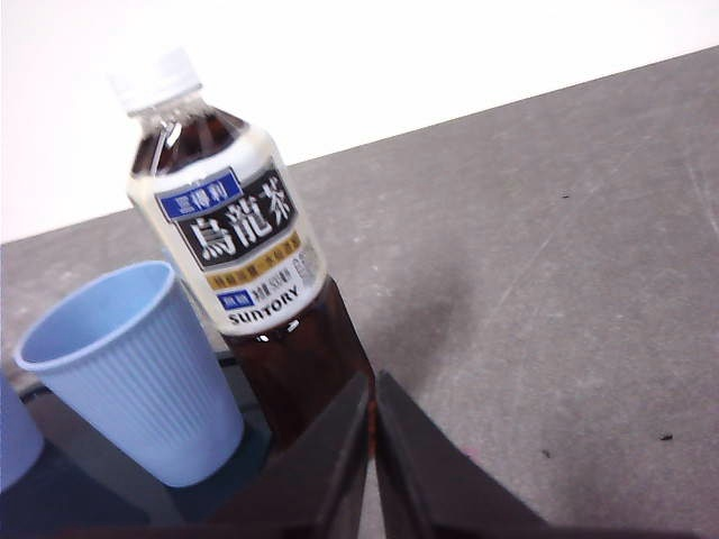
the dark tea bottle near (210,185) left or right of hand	left
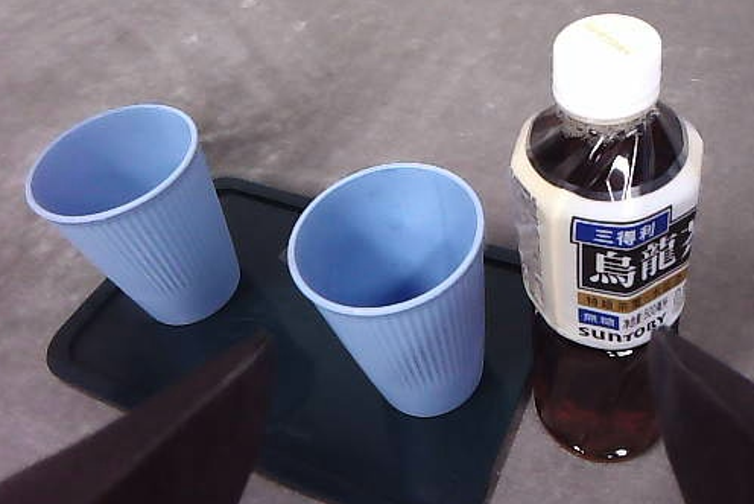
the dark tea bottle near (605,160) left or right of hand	right
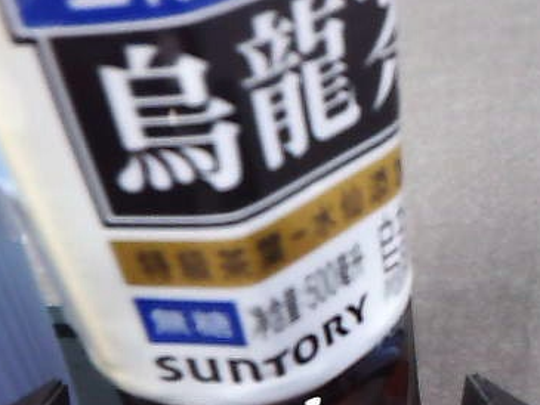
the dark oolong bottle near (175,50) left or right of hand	left
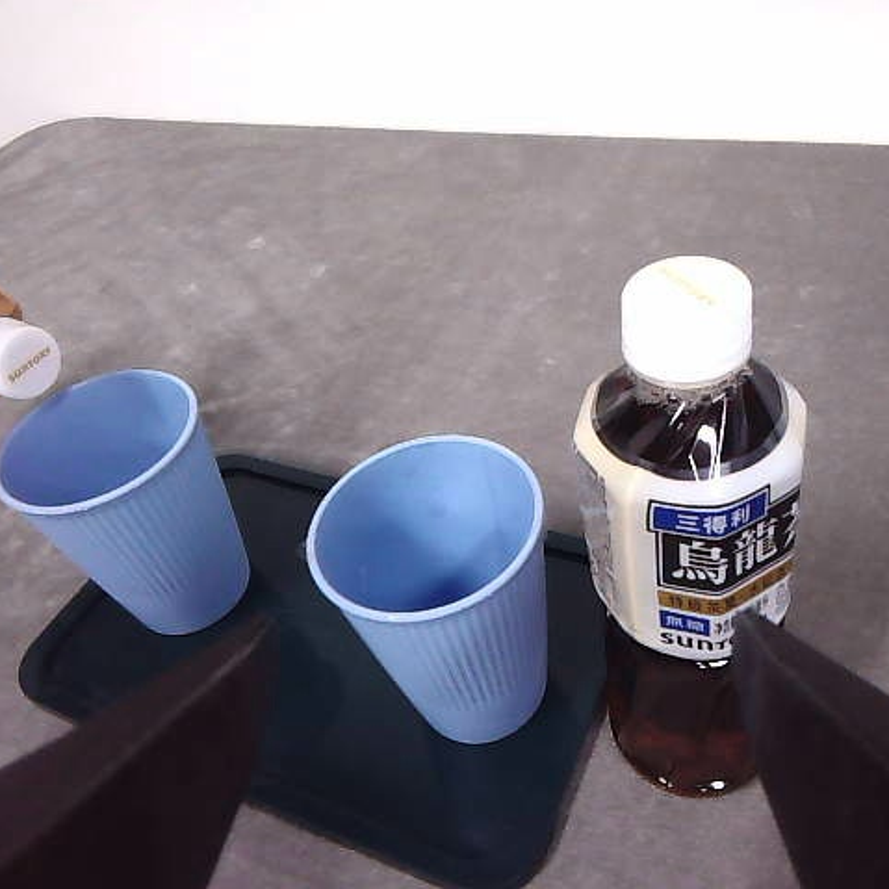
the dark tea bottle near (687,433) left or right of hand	right
